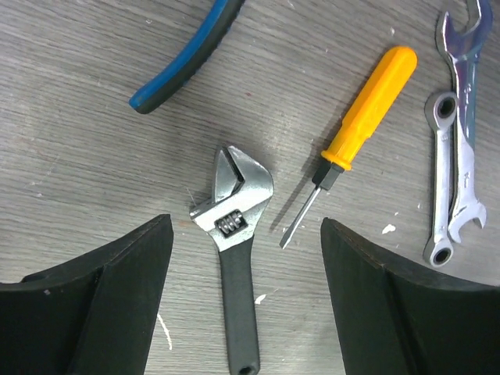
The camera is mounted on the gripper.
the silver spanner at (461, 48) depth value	17.6 cm
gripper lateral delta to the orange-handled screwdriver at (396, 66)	8.0 cm to the right
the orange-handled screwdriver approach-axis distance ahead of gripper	7.2 cm
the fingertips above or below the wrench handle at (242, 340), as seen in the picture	above
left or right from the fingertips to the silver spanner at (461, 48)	right
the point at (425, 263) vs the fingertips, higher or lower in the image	lower
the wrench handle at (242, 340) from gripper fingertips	11.8 cm
